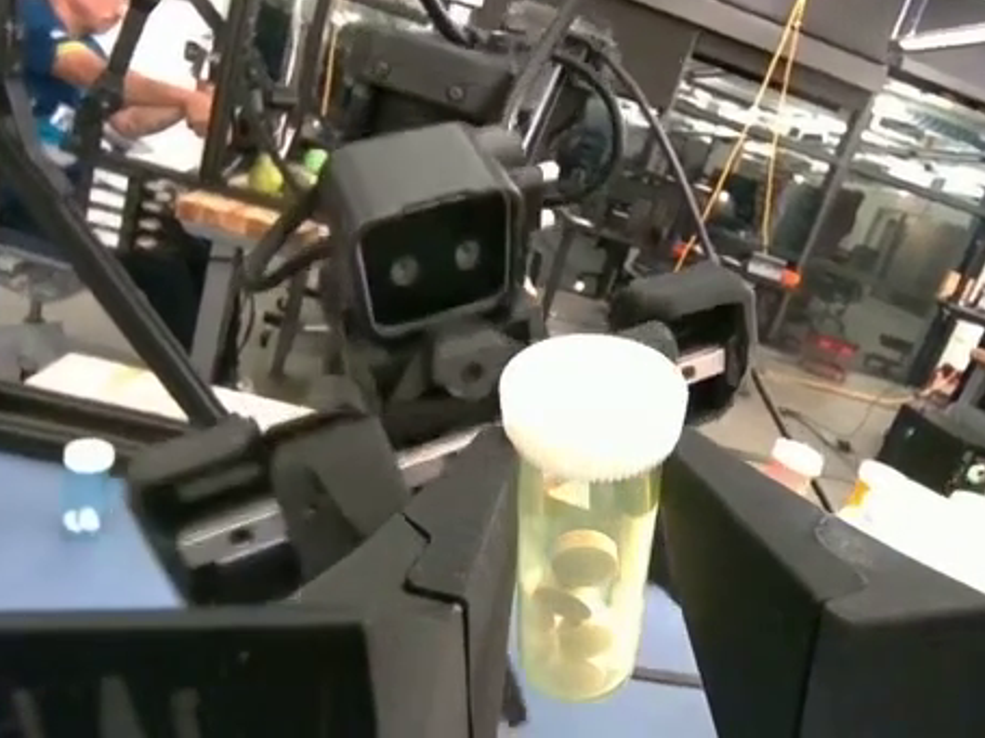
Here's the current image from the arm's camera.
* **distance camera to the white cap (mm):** 96
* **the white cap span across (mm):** 26
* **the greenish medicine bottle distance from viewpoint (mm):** 106
